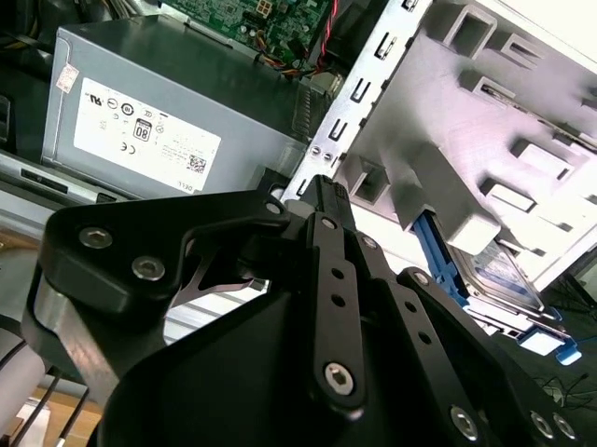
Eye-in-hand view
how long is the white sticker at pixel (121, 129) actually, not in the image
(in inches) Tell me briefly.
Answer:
At its longest, the white sticker at pixel (121, 129) measures roughly 3.0 inches.
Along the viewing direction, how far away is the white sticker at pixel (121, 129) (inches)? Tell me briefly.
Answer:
The estimated depth of the white sticker at pixel (121, 129) from the camera is 8.1 inches.
